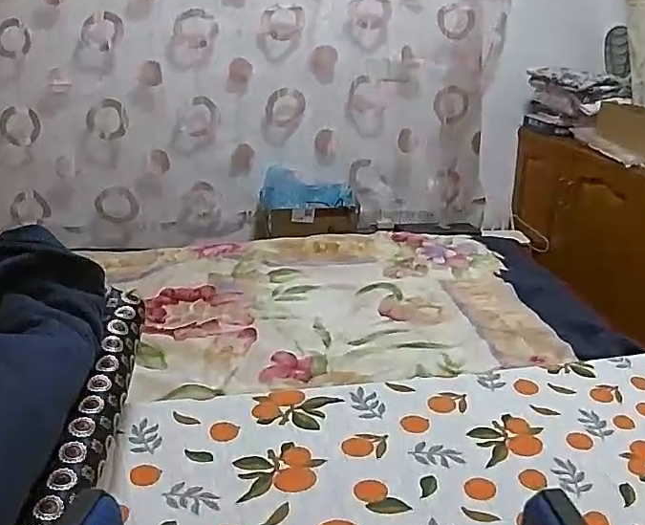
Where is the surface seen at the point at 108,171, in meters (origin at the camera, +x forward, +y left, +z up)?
(1.953, 0.737, 0.331)

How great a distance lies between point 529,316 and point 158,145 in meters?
1.381

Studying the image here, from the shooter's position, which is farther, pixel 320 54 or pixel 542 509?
pixel 320 54

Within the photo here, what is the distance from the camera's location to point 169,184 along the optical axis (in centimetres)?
201.9

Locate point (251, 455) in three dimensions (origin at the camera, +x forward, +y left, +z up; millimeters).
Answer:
(357, 45, -121)

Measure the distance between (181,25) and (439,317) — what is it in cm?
136.6

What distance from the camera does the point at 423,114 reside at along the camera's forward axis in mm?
2115

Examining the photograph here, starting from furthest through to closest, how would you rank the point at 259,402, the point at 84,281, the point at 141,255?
the point at 141,255 → the point at 259,402 → the point at 84,281

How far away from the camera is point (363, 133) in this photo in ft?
6.915

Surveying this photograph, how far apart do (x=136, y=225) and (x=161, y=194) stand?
144 millimetres

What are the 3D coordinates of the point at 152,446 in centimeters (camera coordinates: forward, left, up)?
(36.0, 11.1, -11.7)

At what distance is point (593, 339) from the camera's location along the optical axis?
1048mm

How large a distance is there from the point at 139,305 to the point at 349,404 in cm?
16.1

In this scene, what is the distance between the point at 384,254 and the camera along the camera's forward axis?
1406mm

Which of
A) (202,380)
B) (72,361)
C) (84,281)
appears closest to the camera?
(72,361)

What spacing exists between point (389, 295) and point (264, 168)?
3.333ft

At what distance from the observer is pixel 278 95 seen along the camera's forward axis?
201.1 cm

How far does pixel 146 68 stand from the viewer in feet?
6.155

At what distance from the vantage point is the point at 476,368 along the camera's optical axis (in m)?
0.943

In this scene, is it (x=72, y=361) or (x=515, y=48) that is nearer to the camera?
(x=72, y=361)

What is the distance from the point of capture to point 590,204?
186.3cm

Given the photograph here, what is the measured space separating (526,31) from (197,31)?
4.028ft
